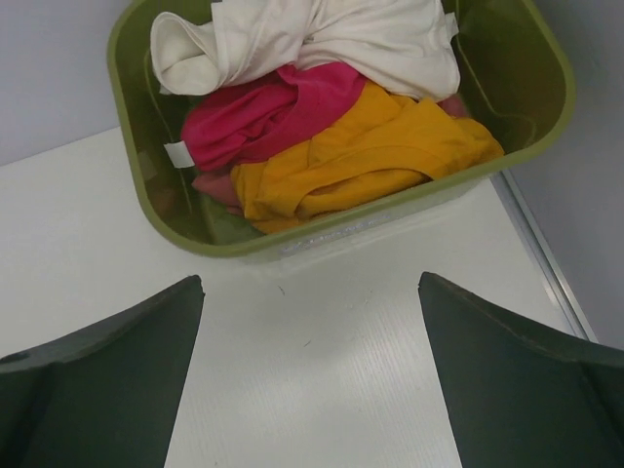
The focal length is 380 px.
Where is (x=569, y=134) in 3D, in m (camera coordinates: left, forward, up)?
(-0.268, 0.394, 0.110)

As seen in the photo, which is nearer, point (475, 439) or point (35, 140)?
point (475, 439)

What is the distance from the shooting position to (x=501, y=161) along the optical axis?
31.5 centimetres

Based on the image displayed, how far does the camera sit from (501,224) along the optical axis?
0.471 meters

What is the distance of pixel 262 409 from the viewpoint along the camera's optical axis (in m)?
0.420

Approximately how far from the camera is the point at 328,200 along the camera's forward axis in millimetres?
351

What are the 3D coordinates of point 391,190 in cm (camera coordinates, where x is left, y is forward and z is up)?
(-7.2, 35.0, 4.5)

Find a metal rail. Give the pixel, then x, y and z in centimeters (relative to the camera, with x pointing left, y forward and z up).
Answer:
(546, 264), at (-28.5, 46.2, -3.1)

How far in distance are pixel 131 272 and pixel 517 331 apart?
1.517ft

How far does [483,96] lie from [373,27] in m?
0.172

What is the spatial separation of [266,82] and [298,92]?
1.54 inches

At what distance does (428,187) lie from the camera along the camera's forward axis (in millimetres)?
311

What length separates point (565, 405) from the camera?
0.064m

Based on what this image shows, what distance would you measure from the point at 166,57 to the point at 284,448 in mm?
407

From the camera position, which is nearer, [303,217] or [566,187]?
[303,217]

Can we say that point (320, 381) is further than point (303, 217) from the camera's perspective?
Yes

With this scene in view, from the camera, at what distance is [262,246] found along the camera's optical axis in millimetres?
304

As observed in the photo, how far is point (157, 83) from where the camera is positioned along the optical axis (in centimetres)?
38.3
